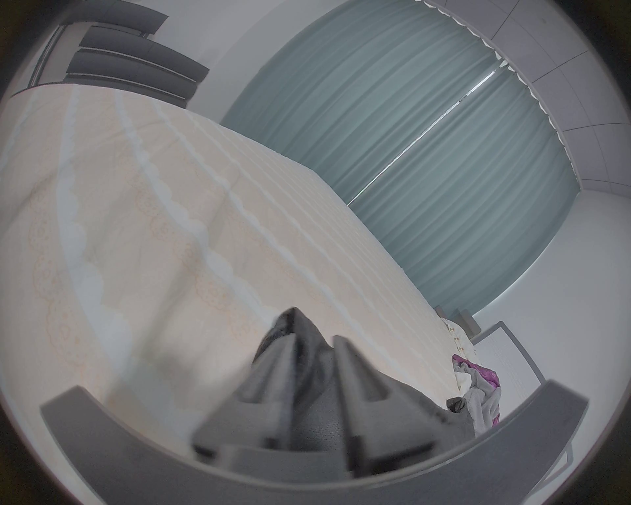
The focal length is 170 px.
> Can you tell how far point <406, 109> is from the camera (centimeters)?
101.2
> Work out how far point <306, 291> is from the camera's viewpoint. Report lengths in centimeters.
15.9
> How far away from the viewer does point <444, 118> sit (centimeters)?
93.6
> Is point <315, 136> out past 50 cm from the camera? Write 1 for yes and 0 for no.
1
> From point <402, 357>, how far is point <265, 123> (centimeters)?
192.1
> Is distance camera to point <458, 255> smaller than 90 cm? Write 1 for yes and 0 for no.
0
